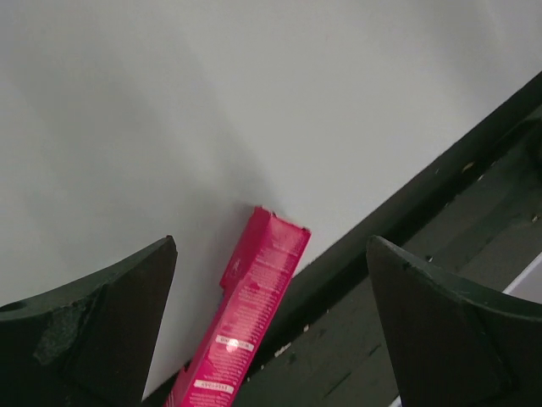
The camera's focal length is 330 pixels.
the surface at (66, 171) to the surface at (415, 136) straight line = 26.4 cm
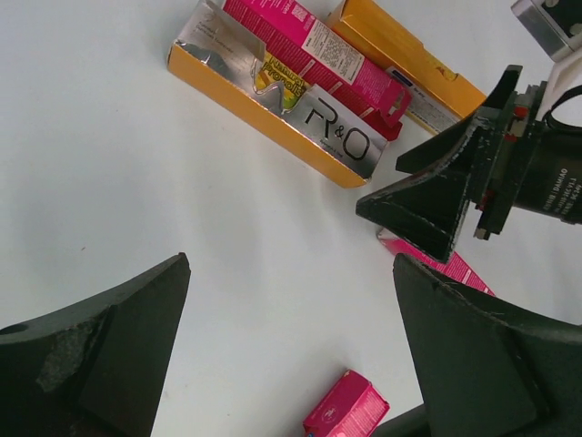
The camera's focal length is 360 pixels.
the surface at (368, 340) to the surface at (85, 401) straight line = 29.8 cm
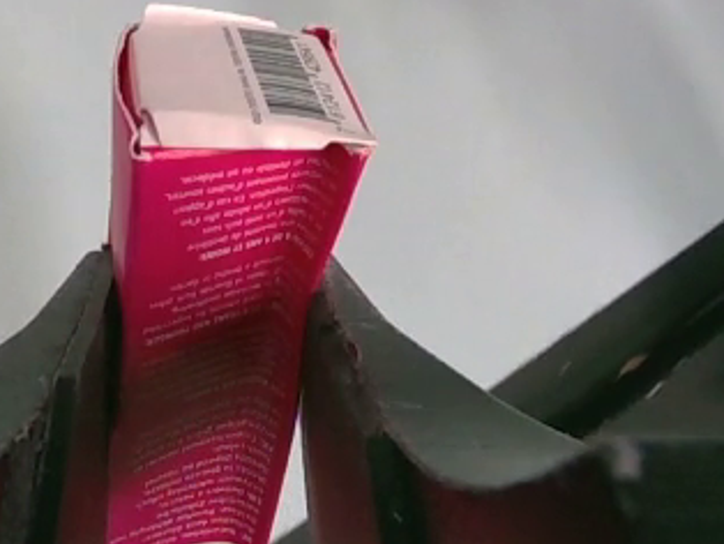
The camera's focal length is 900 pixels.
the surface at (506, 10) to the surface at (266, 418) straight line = 32.1 cm
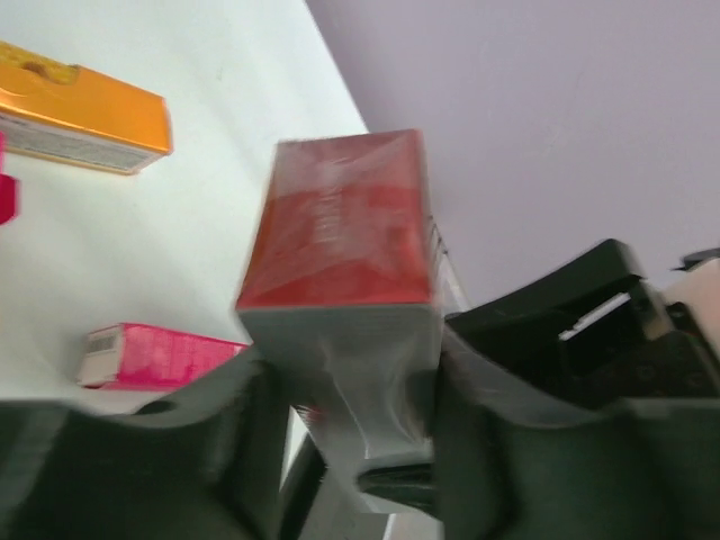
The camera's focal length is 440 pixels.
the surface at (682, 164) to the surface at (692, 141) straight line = 3.5 cm
